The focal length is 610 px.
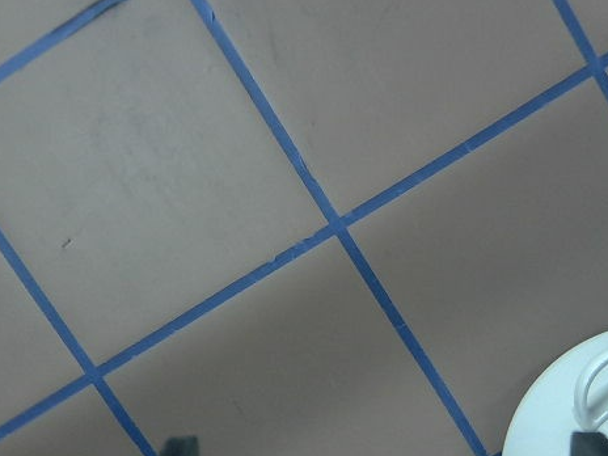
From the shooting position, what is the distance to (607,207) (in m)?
0.471

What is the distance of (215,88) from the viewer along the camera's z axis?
477 millimetres

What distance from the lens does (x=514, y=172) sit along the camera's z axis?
472 mm

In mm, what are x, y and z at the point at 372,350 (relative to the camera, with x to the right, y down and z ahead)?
(57, 101, 495)

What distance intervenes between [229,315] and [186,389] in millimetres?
73

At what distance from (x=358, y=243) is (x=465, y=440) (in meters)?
0.190

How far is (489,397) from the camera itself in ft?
1.624

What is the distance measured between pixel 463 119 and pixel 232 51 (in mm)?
187

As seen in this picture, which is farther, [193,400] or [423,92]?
[193,400]

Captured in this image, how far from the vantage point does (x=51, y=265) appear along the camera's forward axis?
19.71 inches

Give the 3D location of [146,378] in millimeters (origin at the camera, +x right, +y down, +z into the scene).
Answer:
(-130, 124, 508)

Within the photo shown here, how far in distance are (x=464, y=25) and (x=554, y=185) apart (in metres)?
0.144

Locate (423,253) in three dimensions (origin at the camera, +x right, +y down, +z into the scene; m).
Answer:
(0.097, 0.021, 0.484)

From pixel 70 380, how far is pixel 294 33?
0.336 m

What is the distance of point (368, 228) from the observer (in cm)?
48.4

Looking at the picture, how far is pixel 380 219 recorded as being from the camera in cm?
48.2

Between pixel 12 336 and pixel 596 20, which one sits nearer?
pixel 596 20

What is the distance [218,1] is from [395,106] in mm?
158

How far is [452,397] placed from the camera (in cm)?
49.7

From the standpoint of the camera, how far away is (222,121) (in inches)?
18.88
